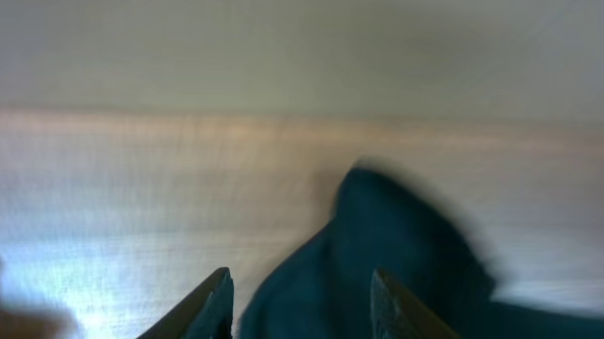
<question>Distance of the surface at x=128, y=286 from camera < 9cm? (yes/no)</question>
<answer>no</answer>
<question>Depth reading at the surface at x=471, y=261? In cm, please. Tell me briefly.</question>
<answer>The surface at x=471, y=261 lies at roughly 23.5cm from the camera.</answer>
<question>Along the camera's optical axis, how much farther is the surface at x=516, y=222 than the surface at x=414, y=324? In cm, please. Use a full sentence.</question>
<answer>Along the optical axis, the surface at x=516, y=222 lies beyond the surface at x=414, y=324 by 18.9cm.</answer>
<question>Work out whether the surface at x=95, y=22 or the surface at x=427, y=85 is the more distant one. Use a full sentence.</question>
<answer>Of the surface at x=95, y=22 and the surface at x=427, y=85, the more remote from the camera is the surface at x=427, y=85.</answer>
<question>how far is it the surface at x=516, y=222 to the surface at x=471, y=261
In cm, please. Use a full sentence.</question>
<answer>The distance separating the surface at x=516, y=222 and the surface at x=471, y=261 is roughly 5.3cm.</answer>
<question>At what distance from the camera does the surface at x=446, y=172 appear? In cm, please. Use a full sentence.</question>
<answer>Seen from the camera, the surface at x=446, y=172 lies at a depth of 26.1cm.</answer>
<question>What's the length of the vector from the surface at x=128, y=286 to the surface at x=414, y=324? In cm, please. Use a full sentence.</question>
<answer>Measured in 3D, the distance from the surface at x=128, y=286 to the surface at x=414, y=324 is 20.1cm.</answer>
